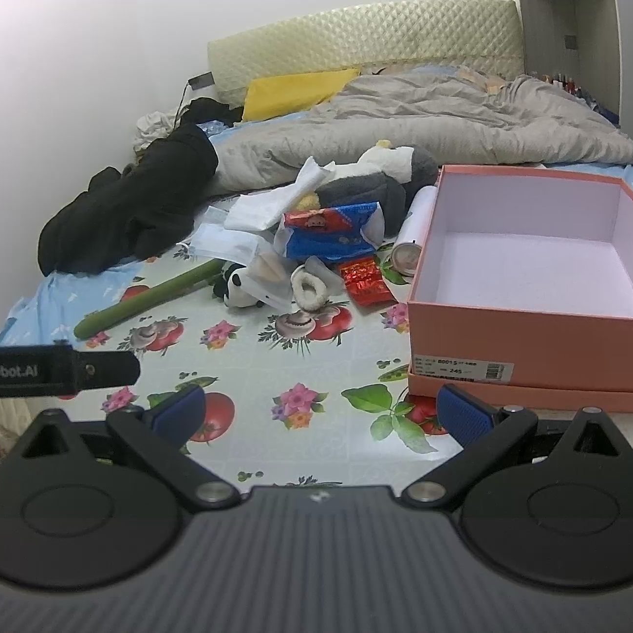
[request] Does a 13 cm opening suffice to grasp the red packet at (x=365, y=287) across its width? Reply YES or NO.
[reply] YES
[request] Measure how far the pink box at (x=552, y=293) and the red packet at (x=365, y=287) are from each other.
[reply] ~25.8 cm
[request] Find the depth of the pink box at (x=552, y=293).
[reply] About 40.5 cm.
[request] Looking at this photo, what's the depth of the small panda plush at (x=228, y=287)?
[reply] It's roughly 54.0 cm from the lens.
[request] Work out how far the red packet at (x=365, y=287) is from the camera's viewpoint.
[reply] I'd say 49.3 cm.
